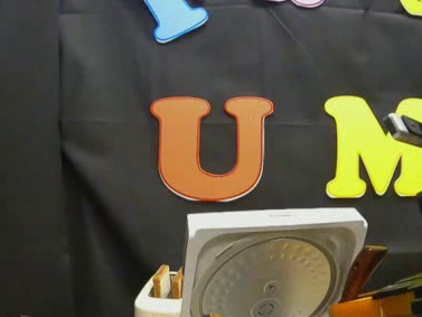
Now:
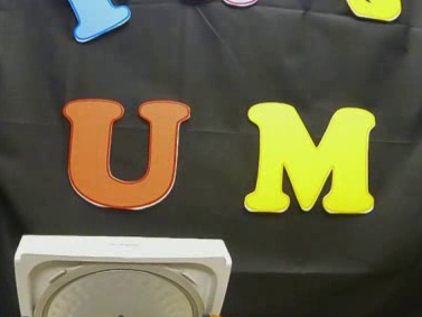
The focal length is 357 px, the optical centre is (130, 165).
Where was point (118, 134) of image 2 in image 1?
[206, 130]
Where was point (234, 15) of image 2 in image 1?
[303, 15]
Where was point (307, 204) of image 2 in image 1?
[381, 189]
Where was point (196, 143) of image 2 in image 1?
[280, 136]
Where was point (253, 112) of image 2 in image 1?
[329, 105]
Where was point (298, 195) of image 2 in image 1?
[373, 181]
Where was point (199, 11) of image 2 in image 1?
[272, 12]
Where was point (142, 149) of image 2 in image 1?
[230, 143]
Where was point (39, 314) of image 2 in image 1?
[198, 291]
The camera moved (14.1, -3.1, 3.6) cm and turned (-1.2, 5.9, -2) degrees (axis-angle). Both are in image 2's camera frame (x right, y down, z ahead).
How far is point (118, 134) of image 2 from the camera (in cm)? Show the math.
Same point in image 1: (206, 130)
Lens distortion: too large to triangulate
Estimated depth ≈ 91.3 cm
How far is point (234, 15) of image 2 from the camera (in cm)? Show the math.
Same point in image 1: (303, 15)
Lens distortion: too large to triangulate
Estimated depth ≈ 84.8 cm
